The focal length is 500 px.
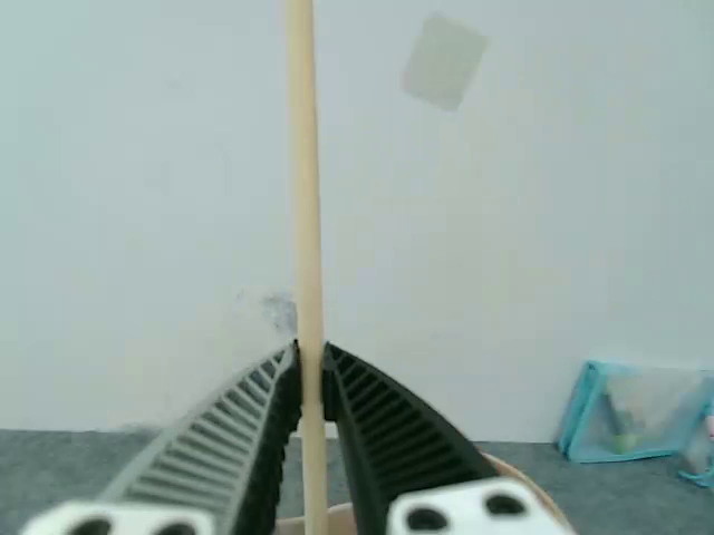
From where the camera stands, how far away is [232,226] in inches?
15.75

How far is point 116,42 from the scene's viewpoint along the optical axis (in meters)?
0.326

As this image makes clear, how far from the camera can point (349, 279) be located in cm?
44.6

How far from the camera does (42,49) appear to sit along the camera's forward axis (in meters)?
0.316

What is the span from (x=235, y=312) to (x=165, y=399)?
10.5 centimetres

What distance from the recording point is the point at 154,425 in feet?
1.505

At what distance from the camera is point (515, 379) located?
547 mm

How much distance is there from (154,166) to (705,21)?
449 mm

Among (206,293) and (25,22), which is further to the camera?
(206,293)

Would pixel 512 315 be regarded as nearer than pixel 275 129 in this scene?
No

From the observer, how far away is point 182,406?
1.507 ft

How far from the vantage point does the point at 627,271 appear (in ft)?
1.690

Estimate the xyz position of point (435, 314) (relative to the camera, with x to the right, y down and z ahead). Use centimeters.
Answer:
(7.7, 4.4, 48.5)

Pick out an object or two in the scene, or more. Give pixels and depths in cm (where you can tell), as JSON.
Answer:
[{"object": "chopstick", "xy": [299, 167]}, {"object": "blue box", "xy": [636, 414], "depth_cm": 57.6}]

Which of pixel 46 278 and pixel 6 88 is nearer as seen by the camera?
pixel 6 88

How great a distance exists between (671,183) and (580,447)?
0.303m

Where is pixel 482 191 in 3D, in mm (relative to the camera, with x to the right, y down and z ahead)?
(111, -68, 439)

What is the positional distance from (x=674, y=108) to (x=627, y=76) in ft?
0.203
